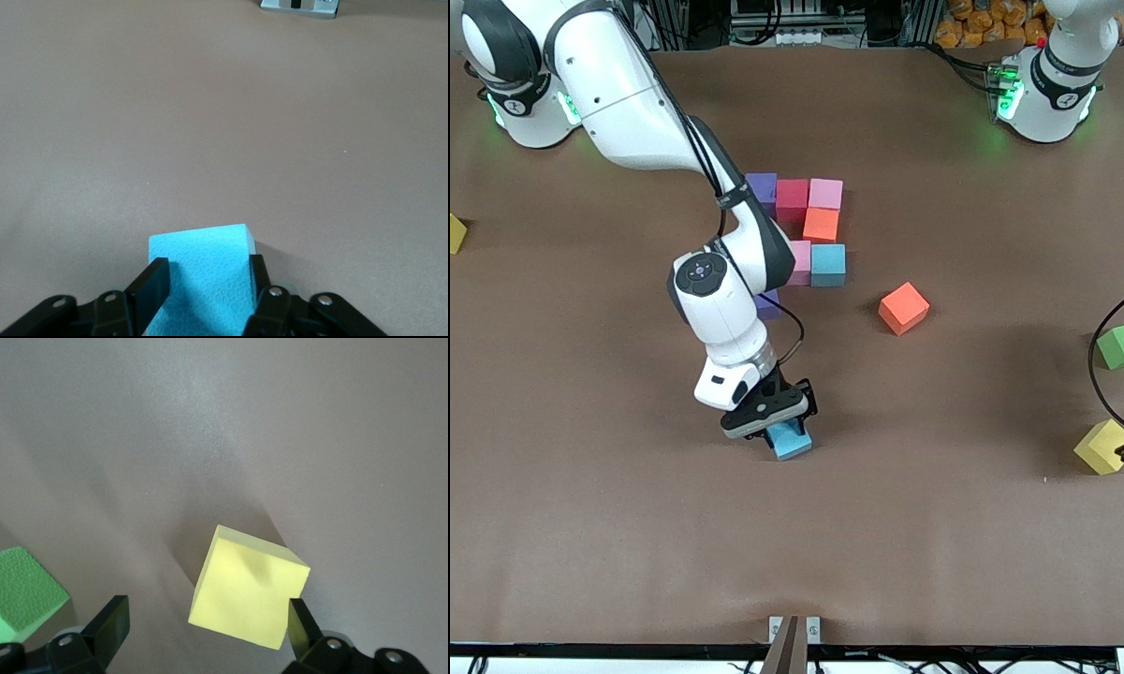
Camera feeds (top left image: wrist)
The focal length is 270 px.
The camera's distance to the spot at (55, 286) comes out to 8.7 inches.
The 3D distance between the spot at (253, 128) and the light blue block at (204, 273) comes to 5.7 inches.
The light blue block at (204, 273) has a depth from the camera of 5.6 inches.
The spot at (399, 14) is at a depth of 10.8 inches.
Of the pair the spot at (253, 128) and the spot at (355, 193), the one farther out is the spot at (253, 128).
Along the camera's viewing axis, the spot at (385, 249) is 7.6 inches out.
The spot at (349, 82) appears at a camera distance of 9.9 inches.
In the real scene, the spot at (385, 249) and the spot at (399, 14) are separated by 9.4 inches, point to point.
